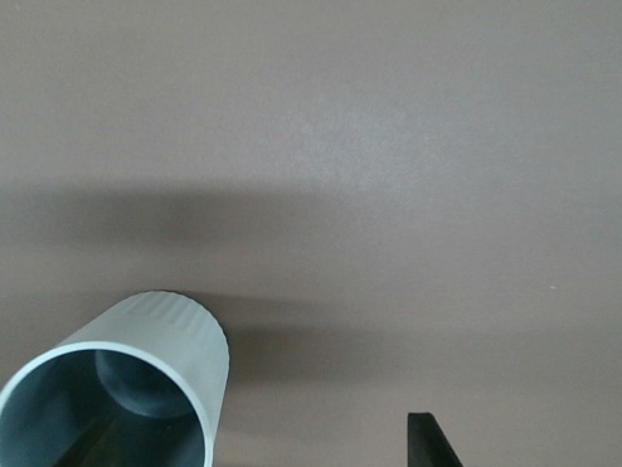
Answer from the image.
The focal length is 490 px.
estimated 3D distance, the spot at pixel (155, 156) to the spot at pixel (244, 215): 6 cm
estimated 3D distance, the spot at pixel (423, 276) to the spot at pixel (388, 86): 10 cm
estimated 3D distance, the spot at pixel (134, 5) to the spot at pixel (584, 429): 35 cm
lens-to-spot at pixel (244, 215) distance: 26 cm
